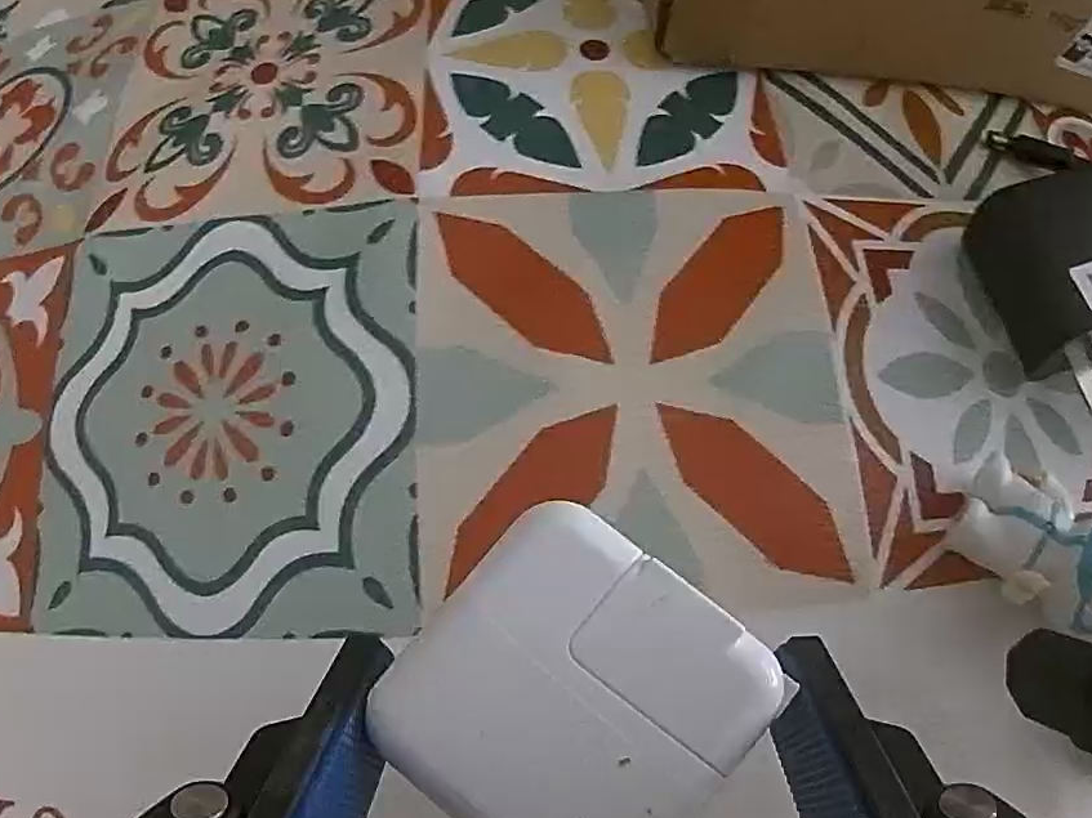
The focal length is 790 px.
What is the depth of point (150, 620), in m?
0.15
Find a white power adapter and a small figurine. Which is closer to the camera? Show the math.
White power adapter: pixel (573, 706), depth ≈ 9.5 cm
Small figurine: pixel (1088, 567), depth ≈ 13.7 cm
Comparison: 9.5 < 13.7
Closer to the camera: white power adapter
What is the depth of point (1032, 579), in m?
0.14
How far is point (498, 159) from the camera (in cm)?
18.5
